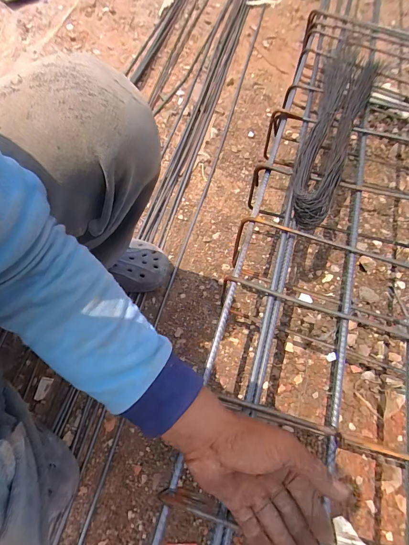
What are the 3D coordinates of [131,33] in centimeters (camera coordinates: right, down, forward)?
(-24.6, -80.3, 104.6)

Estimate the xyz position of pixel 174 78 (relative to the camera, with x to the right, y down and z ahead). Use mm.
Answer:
(-95, -606, 973)

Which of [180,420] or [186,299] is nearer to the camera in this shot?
[180,420]

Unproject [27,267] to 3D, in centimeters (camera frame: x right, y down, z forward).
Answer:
(-13.0, -0.3, 23.0)

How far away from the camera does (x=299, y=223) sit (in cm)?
48.9

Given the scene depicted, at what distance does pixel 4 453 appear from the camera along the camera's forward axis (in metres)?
0.222

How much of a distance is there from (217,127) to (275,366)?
65.0 centimetres

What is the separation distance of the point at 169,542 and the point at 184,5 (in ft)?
4.733

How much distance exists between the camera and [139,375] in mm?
259

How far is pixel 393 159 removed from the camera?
82.5 centimetres

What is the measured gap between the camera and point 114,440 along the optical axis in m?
0.512

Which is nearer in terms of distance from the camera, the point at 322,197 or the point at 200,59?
the point at 322,197

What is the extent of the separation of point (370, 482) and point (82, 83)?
0.622 m

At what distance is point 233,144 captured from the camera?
0.824 metres

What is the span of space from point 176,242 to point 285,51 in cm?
86.6

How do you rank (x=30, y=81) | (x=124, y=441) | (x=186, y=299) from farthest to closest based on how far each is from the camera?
(x=186, y=299) → (x=124, y=441) → (x=30, y=81)

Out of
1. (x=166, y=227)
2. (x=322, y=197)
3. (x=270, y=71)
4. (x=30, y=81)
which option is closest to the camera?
(x=30, y=81)

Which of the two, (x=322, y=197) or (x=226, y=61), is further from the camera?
(x=226, y=61)

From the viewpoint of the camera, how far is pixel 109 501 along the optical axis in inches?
18.78

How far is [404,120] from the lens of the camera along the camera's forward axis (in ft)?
2.763

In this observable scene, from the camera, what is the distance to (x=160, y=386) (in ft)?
0.872

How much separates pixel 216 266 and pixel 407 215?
46.3 cm

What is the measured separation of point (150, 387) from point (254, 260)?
44.6 centimetres
